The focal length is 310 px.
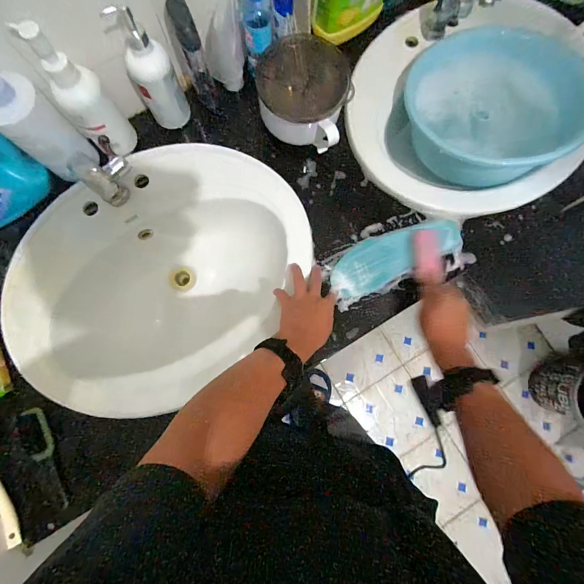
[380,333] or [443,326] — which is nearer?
[443,326]

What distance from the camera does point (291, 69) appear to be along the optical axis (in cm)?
53.3

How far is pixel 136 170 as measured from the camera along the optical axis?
0.558m

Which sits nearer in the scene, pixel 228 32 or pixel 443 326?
pixel 443 326

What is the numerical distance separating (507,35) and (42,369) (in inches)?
41.76

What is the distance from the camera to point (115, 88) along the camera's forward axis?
528 millimetres

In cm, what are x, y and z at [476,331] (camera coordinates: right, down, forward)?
(80.5, 17.4, 136.5)

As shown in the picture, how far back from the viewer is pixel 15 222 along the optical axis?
0.552 meters

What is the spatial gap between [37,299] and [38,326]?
4.7cm

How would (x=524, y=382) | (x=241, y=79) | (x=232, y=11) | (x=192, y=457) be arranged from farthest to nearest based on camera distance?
(x=524, y=382) > (x=241, y=79) > (x=232, y=11) > (x=192, y=457)

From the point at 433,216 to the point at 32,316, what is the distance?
74.2 centimetres

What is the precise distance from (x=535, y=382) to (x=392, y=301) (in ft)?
3.739

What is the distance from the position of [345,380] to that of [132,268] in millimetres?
972

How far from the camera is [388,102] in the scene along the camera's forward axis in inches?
24.71

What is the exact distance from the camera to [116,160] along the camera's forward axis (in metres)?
0.520

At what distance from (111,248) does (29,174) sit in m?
0.166

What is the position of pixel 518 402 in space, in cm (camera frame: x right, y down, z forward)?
(94.0, 45.7, 129.6)

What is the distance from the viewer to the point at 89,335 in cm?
59.3

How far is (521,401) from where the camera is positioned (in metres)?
1.287

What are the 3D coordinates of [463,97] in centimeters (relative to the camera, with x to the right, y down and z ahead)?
(33.8, -38.4, 61.9)

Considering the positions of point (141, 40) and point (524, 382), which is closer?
point (141, 40)

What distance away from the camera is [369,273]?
0.576 metres

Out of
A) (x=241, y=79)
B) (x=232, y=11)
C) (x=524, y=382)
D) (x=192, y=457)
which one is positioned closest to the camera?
(x=192, y=457)
